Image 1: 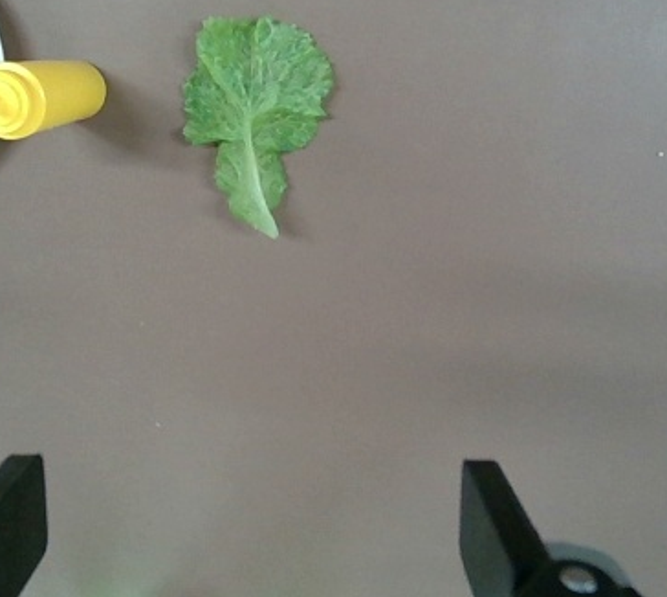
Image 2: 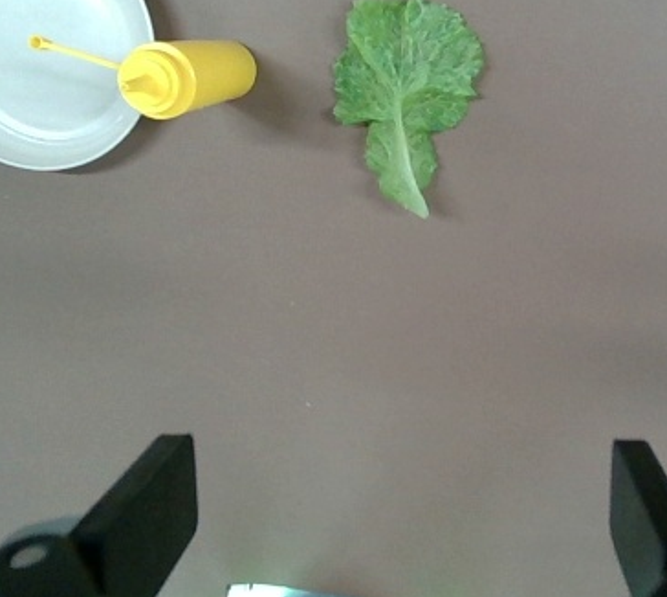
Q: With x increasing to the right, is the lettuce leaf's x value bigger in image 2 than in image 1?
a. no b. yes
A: b
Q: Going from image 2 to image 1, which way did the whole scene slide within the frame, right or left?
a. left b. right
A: a
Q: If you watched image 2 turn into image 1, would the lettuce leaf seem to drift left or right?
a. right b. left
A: b
